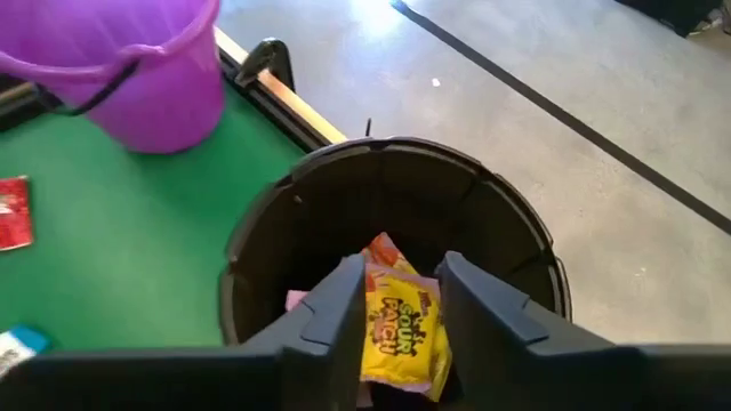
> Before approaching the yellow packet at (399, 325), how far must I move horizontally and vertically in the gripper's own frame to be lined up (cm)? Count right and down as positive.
(0.8, 11.5)
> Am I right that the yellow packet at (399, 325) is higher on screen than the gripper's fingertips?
no
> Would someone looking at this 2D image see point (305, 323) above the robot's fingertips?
no
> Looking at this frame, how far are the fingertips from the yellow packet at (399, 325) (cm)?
16.6
